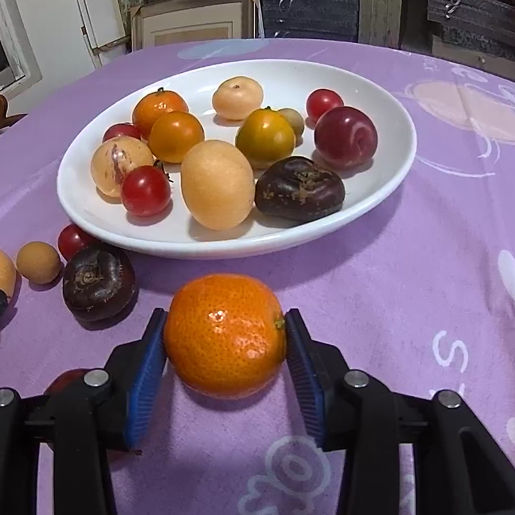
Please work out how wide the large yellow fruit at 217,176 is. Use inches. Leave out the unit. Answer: 1.4
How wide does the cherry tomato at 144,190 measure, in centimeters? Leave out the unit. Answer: 2.9
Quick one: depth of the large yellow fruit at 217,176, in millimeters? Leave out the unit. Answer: 146
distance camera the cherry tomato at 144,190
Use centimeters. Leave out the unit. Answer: 17.7
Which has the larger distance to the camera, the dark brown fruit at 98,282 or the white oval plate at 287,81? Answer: white oval plate
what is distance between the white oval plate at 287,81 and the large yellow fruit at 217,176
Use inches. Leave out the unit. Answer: 7.7
